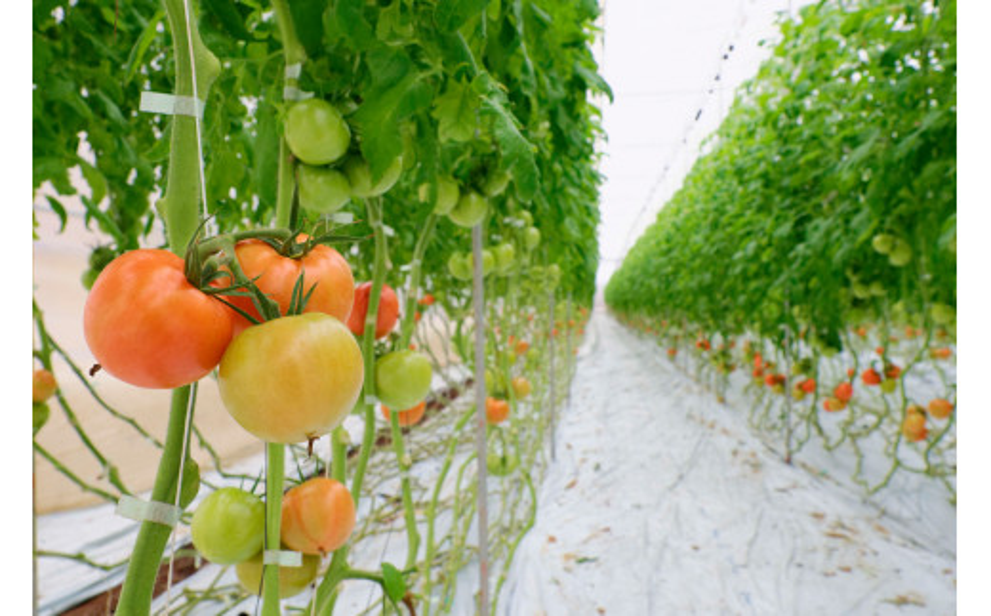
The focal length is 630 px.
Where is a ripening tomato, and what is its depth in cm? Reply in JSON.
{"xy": [153, 321], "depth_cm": 29.6}
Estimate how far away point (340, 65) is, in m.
0.578
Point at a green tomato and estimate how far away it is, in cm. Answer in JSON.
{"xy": [284, 574], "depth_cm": 48.1}
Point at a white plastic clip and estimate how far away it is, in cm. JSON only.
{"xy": [172, 103], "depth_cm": 35.0}
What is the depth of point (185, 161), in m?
0.344
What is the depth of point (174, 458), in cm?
34.2
